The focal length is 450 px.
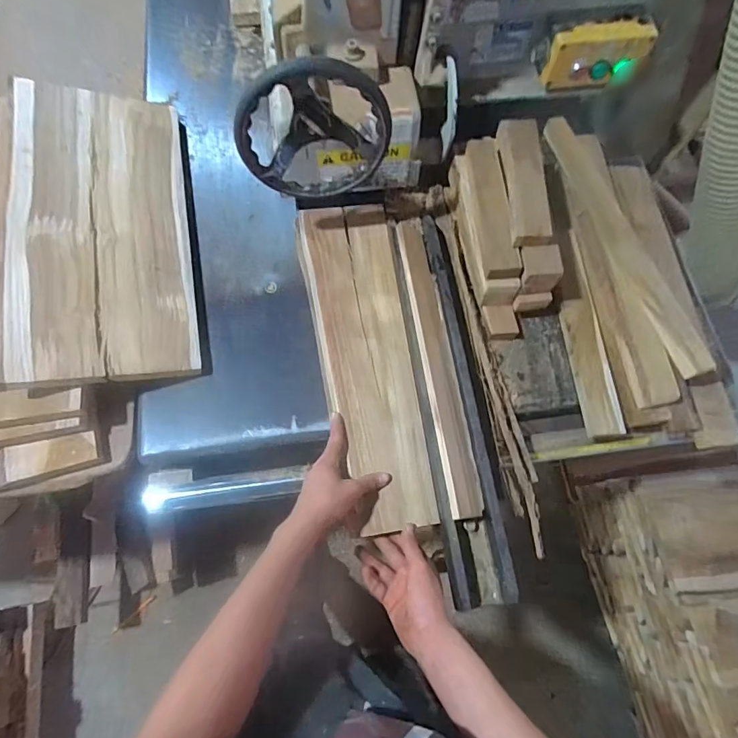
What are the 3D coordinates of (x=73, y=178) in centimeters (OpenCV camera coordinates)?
(-45.2, -28.8, 70.7)

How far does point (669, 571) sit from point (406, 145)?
970 mm

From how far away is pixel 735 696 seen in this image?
824 millimetres

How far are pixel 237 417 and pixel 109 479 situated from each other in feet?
2.35

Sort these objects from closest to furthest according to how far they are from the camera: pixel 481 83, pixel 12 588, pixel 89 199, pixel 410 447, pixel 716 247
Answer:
1. pixel 410 447
2. pixel 89 199
3. pixel 481 83
4. pixel 716 247
5. pixel 12 588

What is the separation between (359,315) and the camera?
0.70 metres

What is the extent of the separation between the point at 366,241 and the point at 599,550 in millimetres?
1003

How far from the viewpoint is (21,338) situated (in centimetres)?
59.5

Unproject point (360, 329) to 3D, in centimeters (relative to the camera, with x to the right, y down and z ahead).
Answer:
(-1.4, -5.7, 69.2)

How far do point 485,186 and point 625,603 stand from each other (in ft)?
3.44

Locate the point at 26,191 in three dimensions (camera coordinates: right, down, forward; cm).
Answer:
(-50.1, -25.7, 67.4)

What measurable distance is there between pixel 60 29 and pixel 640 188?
1.16m

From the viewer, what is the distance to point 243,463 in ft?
2.51

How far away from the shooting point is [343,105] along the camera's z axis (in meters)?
0.65

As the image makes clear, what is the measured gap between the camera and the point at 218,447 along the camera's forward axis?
650 millimetres

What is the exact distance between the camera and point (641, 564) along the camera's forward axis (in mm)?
1033

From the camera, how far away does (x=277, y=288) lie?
0.74m

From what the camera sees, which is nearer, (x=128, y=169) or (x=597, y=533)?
(x=128, y=169)

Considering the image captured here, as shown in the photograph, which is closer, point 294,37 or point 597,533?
point 294,37

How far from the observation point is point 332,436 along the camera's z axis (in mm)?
613

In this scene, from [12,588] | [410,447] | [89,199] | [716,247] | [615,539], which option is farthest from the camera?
[12,588]

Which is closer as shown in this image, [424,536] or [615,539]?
[424,536]

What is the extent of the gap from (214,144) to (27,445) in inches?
23.22
